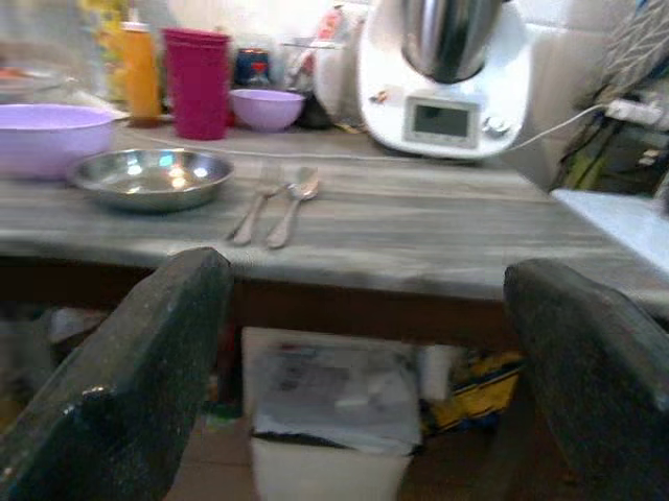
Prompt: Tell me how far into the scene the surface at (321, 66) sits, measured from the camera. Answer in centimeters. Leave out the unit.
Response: 84.8

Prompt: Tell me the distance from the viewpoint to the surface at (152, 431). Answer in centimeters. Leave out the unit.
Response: 6.3

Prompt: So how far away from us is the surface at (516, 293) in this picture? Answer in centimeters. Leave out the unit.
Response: 9.7

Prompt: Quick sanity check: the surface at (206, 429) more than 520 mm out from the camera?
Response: yes

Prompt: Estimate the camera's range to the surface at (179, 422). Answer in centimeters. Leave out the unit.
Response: 7.1

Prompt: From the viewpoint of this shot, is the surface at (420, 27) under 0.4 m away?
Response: no

